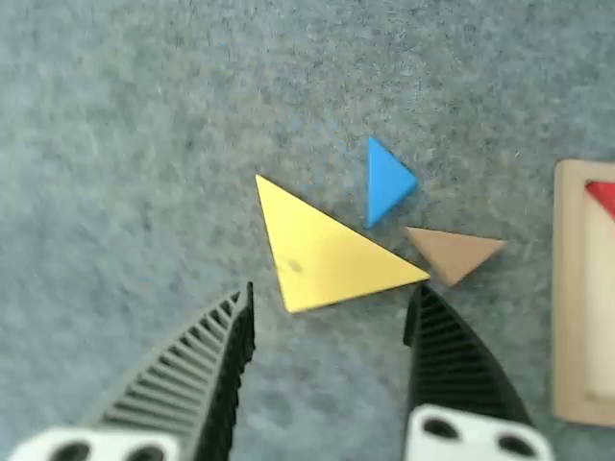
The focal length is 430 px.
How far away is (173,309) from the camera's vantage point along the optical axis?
20.1cm

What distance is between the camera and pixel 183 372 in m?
0.09

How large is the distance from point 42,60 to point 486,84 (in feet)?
0.75

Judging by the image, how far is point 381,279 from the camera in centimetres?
19.0

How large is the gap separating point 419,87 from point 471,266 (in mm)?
87

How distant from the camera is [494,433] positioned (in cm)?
7.3

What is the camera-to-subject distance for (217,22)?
0.23m

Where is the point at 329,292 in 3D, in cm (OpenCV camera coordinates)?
(1.0, 2.6, 19.2)

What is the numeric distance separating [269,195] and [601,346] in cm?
15.5

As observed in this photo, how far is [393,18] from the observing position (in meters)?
0.22

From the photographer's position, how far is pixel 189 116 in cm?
21.2

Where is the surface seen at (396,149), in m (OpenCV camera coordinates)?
(0.042, -0.040, 0.202)

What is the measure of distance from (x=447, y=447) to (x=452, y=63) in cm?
18.4

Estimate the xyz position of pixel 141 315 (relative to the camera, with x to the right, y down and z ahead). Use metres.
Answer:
(-0.077, 0.038, 0.203)

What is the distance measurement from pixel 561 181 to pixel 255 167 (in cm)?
13.8

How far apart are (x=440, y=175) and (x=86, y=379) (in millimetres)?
189

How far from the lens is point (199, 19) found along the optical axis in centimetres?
23.1

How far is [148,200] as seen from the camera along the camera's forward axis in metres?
0.21
